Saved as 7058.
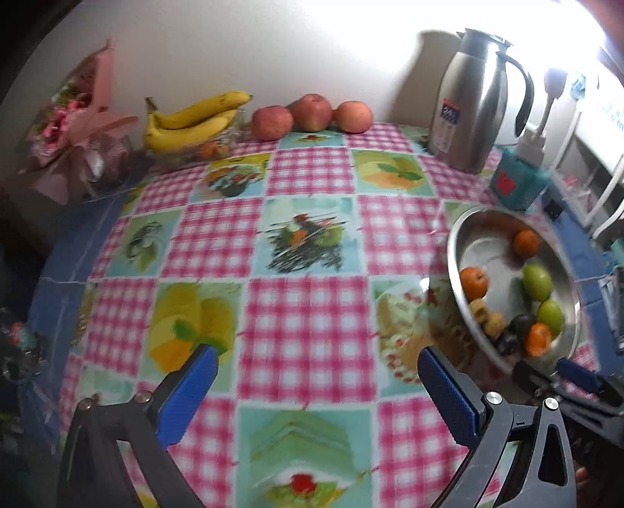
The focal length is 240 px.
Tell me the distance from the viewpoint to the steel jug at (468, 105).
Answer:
Judging by eye, the steel jug at (468, 105) is 265 mm from the camera.
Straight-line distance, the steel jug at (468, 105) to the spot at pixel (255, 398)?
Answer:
The 3D distance between the steel jug at (468, 105) and the spot at pixel (255, 398) comes to 476 mm.
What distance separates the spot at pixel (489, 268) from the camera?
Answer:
The spot at pixel (489, 268) lies at roughly 240 mm from the camera.
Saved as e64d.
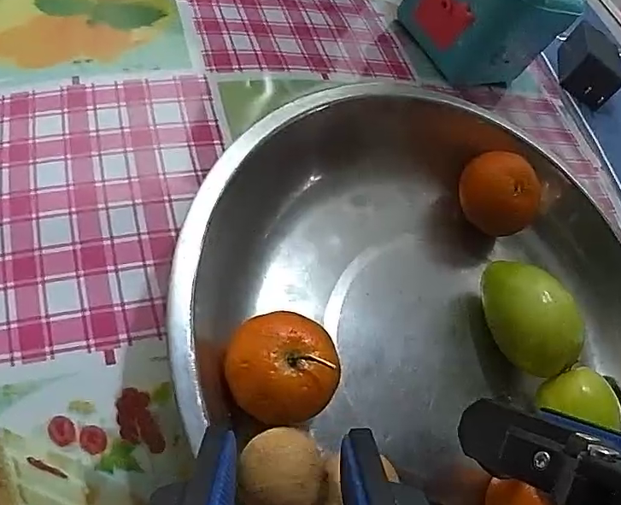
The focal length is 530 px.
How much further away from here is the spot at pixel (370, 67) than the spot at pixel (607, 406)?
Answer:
The front-to-back separation from the spot at pixel (607, 406) back to the spot at pixel (370, 67) is 100 mm.
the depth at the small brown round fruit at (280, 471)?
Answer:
The small brown round fruit at (280, 471) appears at a camera distance of 114 mm.
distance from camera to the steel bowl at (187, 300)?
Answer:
The distance from the camera to the steel bowl at (187, 300) is 149 mm.
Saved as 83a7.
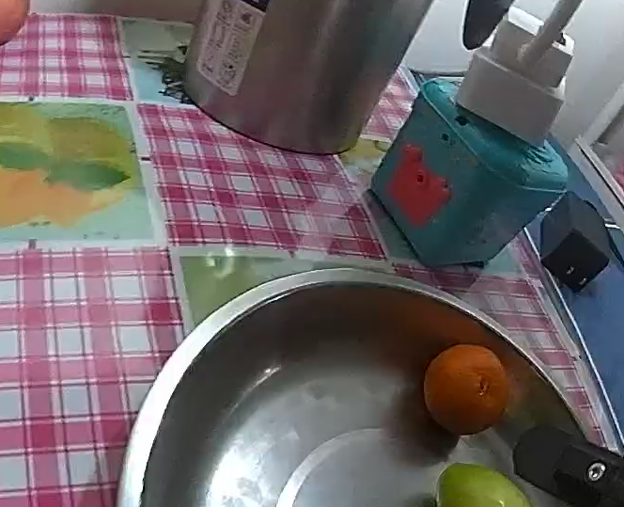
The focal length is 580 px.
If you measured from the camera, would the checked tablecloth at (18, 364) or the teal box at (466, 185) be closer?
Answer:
Of the checked tablecloth at (18, 364) and the teal box at (466, 185), the one in front from the camera's view is the checked tablecloth.
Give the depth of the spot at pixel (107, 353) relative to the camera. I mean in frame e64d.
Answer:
The range from the camera to the spot at pixel (107, 353) is 165 mm.
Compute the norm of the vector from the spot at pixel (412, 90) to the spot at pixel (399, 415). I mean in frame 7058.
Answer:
The direct distance between the spot at pixel (412, 90) and the spot at pixel (399, 415) works out to 551 mm.
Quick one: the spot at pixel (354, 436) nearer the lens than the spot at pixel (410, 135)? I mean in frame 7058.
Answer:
yep
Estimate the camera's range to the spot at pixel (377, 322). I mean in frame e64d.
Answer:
Seen from the camera, the spot at pixel (377, 322) lies at a depth of 205 mm.
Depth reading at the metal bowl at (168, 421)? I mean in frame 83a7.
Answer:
The camera is separated from the metal bowl at (168, 421) by 172 mm.
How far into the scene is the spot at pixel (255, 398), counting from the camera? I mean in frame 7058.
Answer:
From the lens, the spot at pixel (255, 398) is about 177 mm away.
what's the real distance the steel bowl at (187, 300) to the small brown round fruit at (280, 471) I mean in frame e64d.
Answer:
From the steel bowl at (187, 300) to the small brown round fruit at (280, 471) it is 58 mm.
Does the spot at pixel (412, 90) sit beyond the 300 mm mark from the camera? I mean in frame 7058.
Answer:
yep
